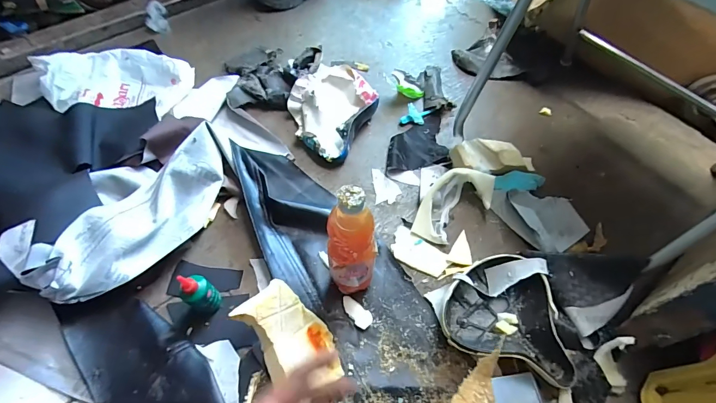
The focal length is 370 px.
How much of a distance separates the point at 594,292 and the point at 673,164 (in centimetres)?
42.2

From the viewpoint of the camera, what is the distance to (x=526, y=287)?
609 mm

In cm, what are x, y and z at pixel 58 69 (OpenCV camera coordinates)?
(-62.0, -27.3, 76.5)

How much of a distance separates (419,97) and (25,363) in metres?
0.85

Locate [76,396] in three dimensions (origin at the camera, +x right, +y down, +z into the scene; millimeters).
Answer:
(-390, 270, 513)

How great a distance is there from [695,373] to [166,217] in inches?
32.61

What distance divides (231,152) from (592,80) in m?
0.90

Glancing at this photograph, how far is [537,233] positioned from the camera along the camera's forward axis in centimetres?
65.7

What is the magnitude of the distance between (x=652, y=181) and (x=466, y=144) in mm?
398

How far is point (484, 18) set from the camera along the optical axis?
3.388 ft

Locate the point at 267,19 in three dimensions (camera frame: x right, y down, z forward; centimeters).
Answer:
(-25.2, -50.6, 103.1)

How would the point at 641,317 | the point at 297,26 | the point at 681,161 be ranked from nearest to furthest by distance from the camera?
the point at 641,317, the point at 681,161, the point at 297,26

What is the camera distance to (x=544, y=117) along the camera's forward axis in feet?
2.77

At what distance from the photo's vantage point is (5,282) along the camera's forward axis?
0.53 metres

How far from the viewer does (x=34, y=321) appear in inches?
21.78

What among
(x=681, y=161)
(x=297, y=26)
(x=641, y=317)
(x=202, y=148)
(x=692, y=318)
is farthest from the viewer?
(x=297, y=26)

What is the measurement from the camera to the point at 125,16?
97.2 cm

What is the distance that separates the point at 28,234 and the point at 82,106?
29.7cm

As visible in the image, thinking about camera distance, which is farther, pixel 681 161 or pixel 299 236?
pixel 681 161

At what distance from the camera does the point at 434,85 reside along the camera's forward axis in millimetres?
876

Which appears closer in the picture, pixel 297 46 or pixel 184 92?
pixel 184 92

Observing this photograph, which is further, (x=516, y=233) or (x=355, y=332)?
(x=516, y=233)

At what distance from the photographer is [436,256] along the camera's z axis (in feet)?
2.15
